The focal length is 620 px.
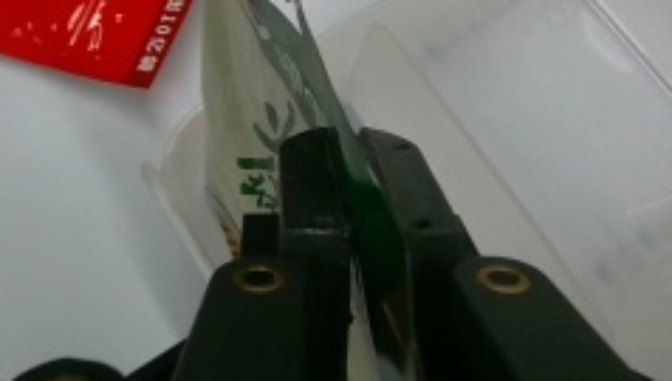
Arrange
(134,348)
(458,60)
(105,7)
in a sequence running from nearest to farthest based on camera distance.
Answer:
(134,348) < (105,7) < (458,60)

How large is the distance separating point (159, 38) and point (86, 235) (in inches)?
3.32

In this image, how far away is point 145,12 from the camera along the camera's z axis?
24.7cm

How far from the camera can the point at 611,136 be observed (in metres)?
0.280

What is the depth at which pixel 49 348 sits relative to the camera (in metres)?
0.225

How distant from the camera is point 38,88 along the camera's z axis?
0.808ft

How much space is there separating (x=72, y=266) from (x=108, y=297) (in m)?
0.019

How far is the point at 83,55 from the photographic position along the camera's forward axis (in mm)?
243

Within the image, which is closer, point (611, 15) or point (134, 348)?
point (134, 348)

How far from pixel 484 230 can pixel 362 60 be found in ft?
0.293

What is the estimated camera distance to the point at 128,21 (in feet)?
0.809

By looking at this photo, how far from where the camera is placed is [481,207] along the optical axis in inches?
10.34

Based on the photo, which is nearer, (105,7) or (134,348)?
(134,348)

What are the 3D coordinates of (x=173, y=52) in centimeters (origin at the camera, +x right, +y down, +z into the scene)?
(-7.1, -6.0, 25.9)

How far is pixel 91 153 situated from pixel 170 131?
0.109 feet

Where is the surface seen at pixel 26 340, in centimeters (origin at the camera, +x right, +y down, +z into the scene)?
(-11.5, 5.6, 22.4)

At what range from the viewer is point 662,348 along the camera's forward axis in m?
0.252
